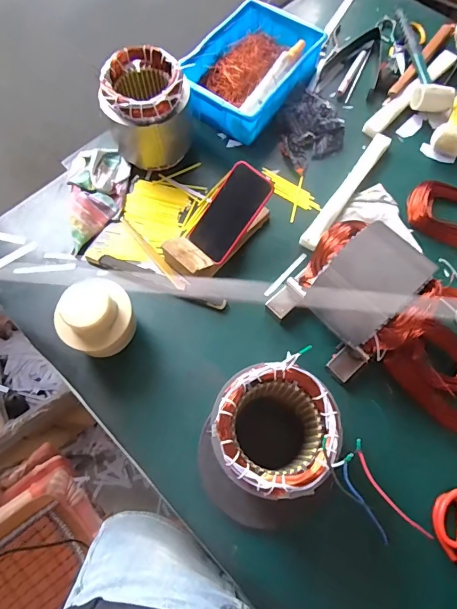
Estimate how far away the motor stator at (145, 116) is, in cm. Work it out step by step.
Opposite edges: (147, 45), (147, 171)
Real span ≈ 23.6 cm
Span in the image = 171 − 45 = 126 px
Focal length ≈ 400 px
Distance from the camera = focal length × real span ÷ span in the image = 400 × 23.6 ÷ 126 = 74.9 cm
